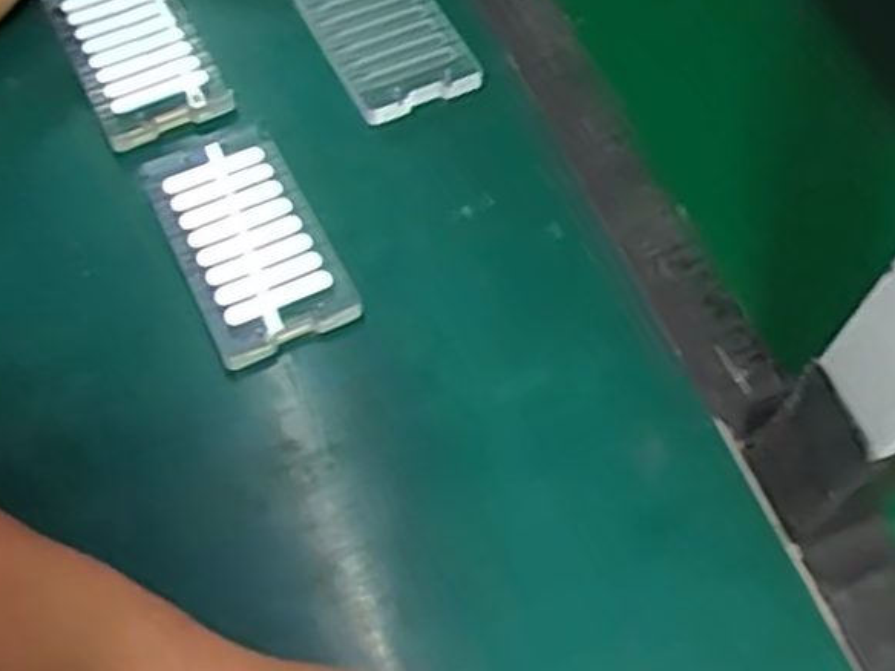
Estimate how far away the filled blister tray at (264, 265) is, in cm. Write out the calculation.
Endpoints: (203, 136), (295, 340)
Actual span ≈ 10.7 cm
Span in pixels = √((295 - 203)² + (340 - 136)²) = 224 px
Focal length ≈ 1050 px
Distance from the camera = focal length · actual span / span in pixels = 1050 · 10.7 / 224 = 50.2 cm
